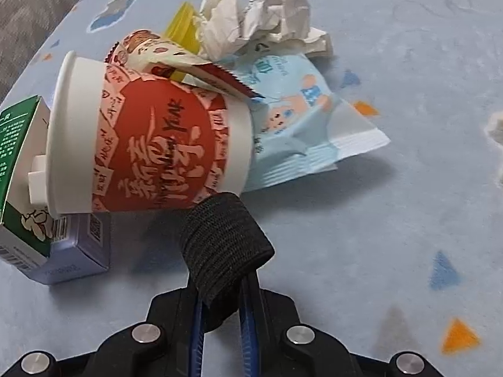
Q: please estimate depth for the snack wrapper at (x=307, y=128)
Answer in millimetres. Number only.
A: 148
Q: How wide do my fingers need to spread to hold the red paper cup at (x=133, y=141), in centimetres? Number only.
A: 5.5
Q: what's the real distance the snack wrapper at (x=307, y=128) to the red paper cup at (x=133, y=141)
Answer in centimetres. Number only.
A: 7.2
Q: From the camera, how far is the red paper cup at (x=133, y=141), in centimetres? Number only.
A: 12.7
